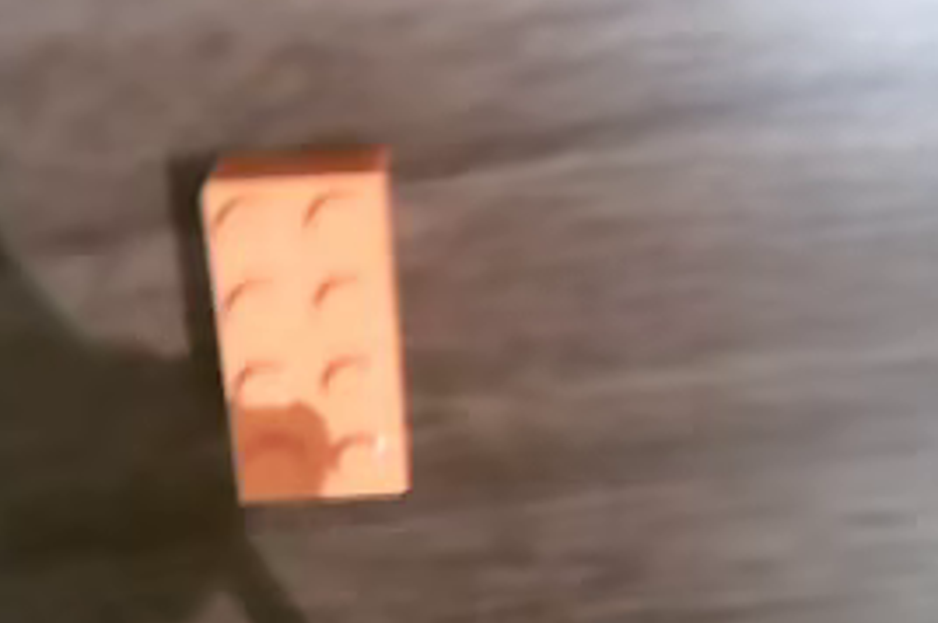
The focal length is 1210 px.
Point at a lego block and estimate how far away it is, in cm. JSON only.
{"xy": [295, 225], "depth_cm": 10.6}
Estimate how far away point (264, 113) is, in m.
0.11
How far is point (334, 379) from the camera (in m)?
0.11
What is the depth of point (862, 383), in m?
0.12
